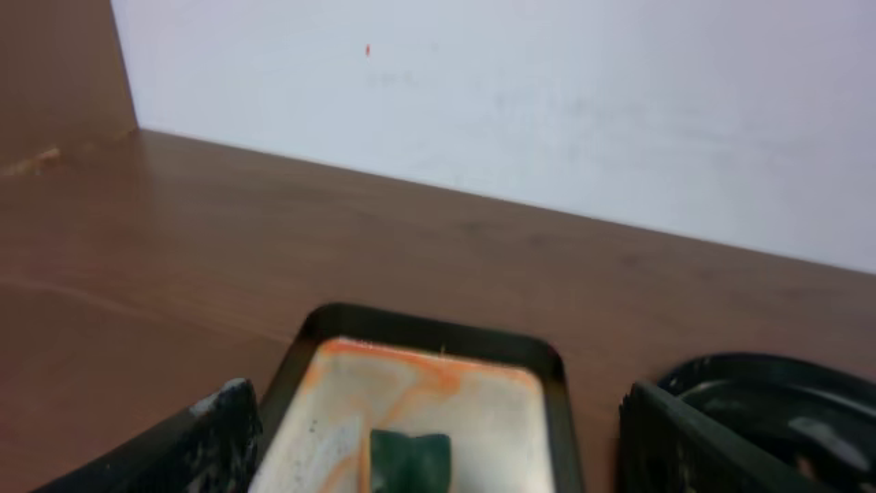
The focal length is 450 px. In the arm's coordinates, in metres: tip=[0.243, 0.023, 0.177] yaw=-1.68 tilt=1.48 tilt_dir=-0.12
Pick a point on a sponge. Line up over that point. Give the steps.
Sponge: pixel (408, 459)
Where the gripper would land: below the picture
Error right in the picture ≈ 0.005 m
Error up in the picture ≈ 0.086 m
Picture right, in the arm's axes = (cos(yaw), sin(yaw)) = (cos(-1.68), sin(-1.68)) = (-0.109, -0.994)
Picture up, in the arm's axes = (-sin(yaw), cos(yaw)) = (0.994, -0.109)
Move = error right * picture right + error up * picture up = 0.005 * (-0.109, -0.994) + 0.086 * (0.994, -0.109) = (0.085, -0.014) m
Goal = tip + move = (0.243, 0.023) + (0.085, -0.014) = (0.328, 0.009) m
Length of the move = sqrt(0.085^2 + (-0.014)^2) = 0.086 m
Lined up already (within 0.02 m)? 0.086 >= 0.02, so no
